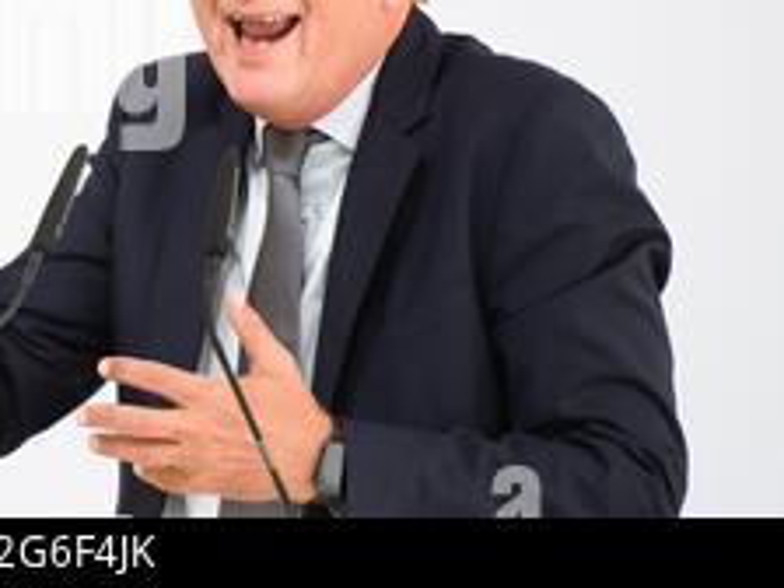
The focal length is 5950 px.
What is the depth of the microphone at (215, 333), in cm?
358.1
